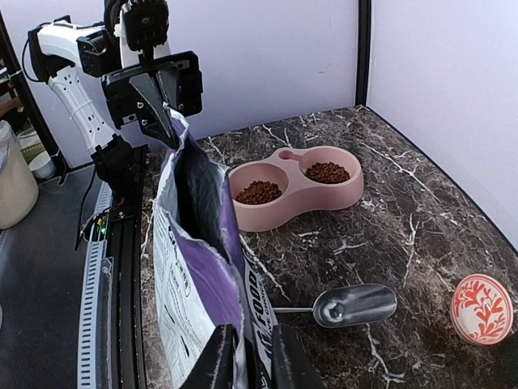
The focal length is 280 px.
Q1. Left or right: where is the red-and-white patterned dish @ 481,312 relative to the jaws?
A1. right

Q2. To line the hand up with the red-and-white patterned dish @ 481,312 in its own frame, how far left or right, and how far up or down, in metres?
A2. right 0.360 metres, then down 0.210 metres

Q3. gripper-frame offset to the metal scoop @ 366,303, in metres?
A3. right 0.154 metres, then down 0.187 metres, then forward 0.176 metres

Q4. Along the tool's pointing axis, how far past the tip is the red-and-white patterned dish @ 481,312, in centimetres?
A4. approximately 13.5 centimetres

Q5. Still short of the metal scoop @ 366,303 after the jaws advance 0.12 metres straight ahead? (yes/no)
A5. yes

